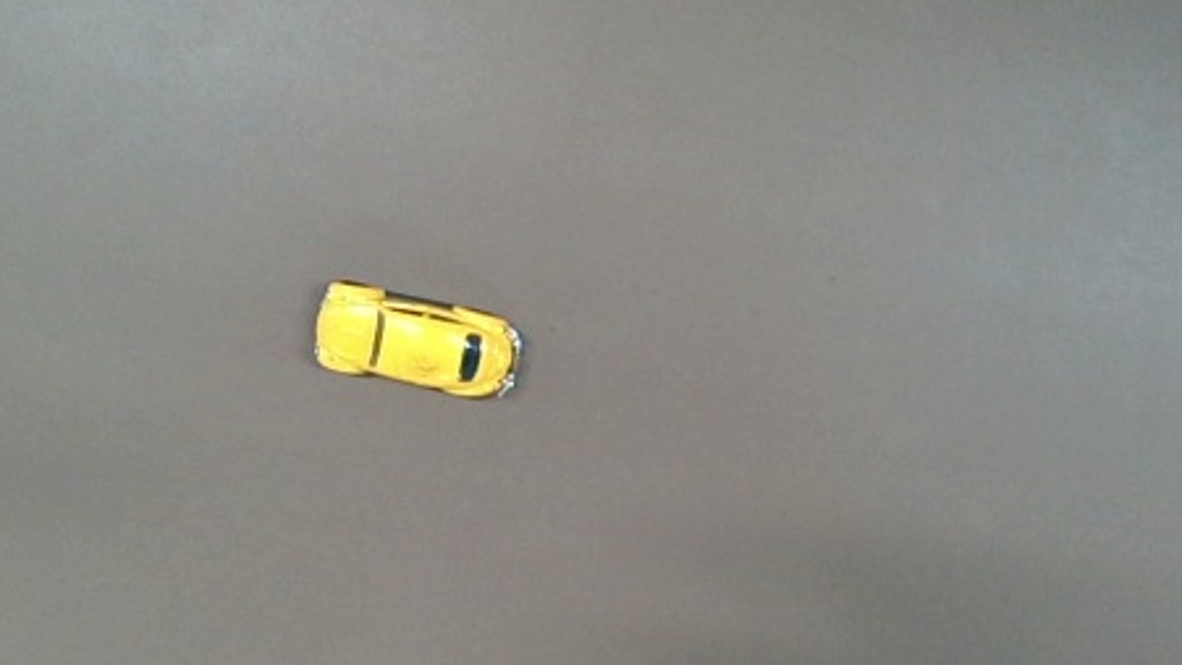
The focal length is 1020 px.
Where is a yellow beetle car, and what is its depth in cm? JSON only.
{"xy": [452, 349], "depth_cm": 52.7}
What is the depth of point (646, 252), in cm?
55.2
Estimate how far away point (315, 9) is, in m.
0.54
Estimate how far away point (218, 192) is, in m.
0.56
